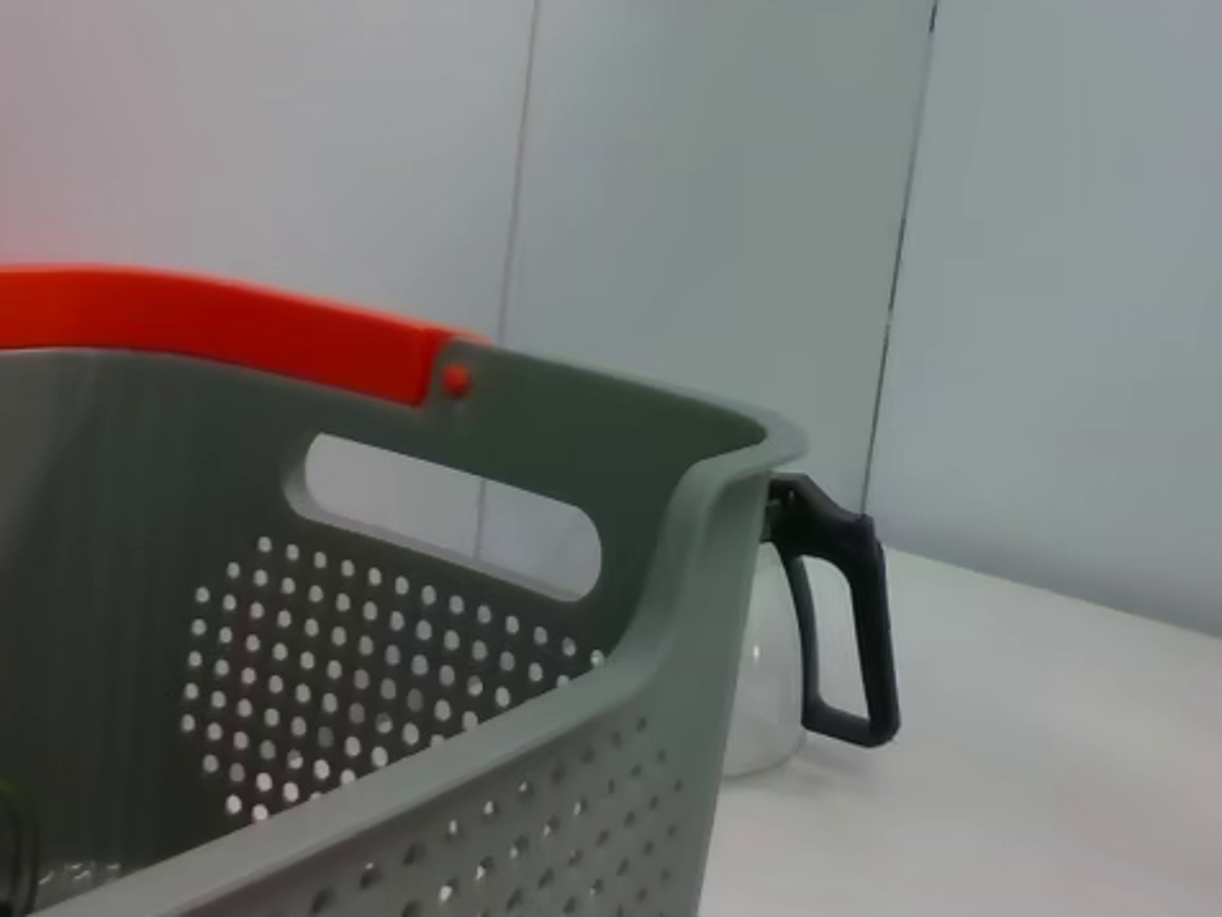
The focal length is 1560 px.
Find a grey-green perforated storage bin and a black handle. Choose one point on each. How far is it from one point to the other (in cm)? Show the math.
Grey-green perforated storage bin: pixel (247, 705), depth ≈ 46.7 cm
Black handle: pixel (807, 525), depth ≈ 61.8 cm
Difference in the image plane ≈ 17.9 cm
Depth difference = 61.8 - 46.7 = 15.1 cm
Straight-line distance = √(difference in the image plane² + depth difference²) = √(17.9² + 15.1²) = 23.4 cm
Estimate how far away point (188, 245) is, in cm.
52.6
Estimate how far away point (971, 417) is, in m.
0.996
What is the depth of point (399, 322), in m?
0.448
